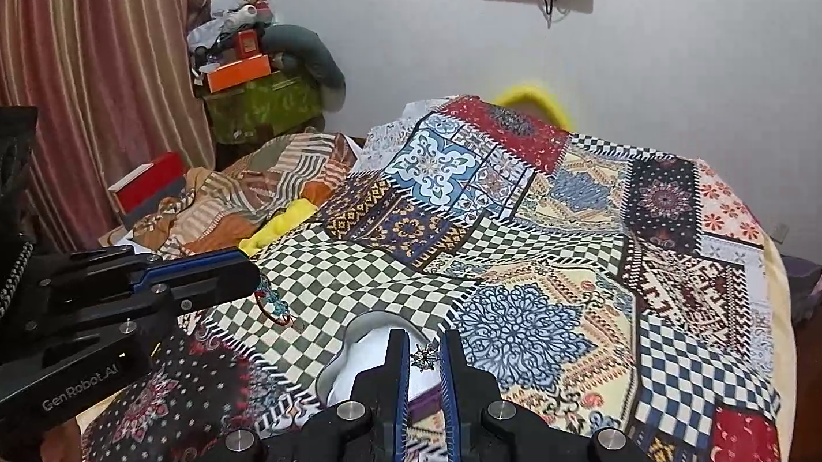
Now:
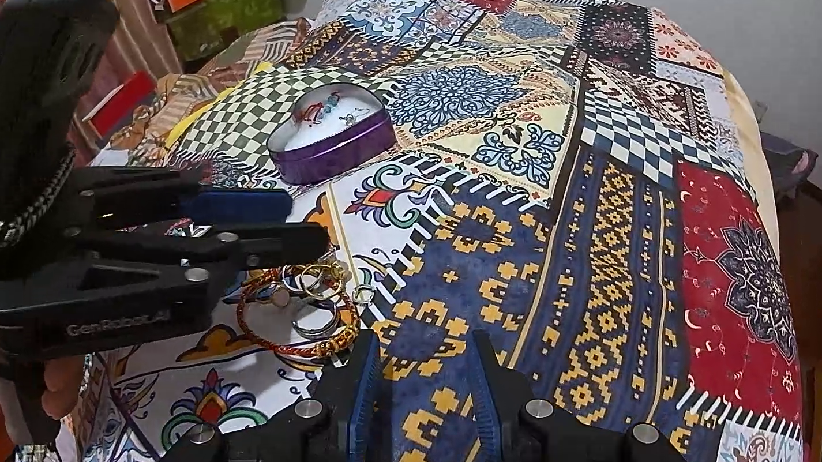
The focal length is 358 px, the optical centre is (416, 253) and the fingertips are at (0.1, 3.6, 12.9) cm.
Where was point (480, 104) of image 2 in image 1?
[541, 359]
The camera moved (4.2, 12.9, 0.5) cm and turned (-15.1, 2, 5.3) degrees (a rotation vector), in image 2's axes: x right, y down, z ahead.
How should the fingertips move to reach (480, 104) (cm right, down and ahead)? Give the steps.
Match in image 1: (541, 359)
Lens distortion: too large to triangulate
Depth by eye: about 28.2 cm
Right of the camera: about 5.4 cm
Down from the camera: about -12.7 cm
Offset = (right, down, depth) - fingertips = (5.4, -12.7, 28.2) - (0.1, 3.6, 12.9) = (5.3, -16.3, 15.3) cm
Would closing now pinch that exact spot? no
